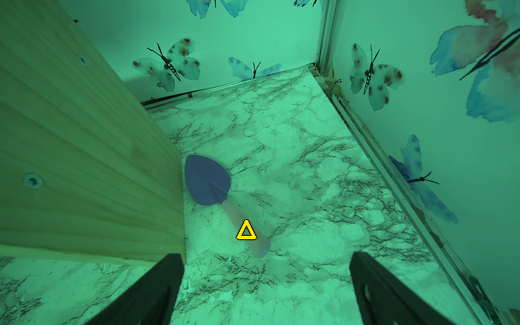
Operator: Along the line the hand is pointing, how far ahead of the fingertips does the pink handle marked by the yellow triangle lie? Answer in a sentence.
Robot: Depth-wise, along the approach, the pink handle marked by the yellow triangle lies in front of the fingers by 13 centimetres.
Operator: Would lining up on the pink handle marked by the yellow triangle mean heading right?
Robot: No.
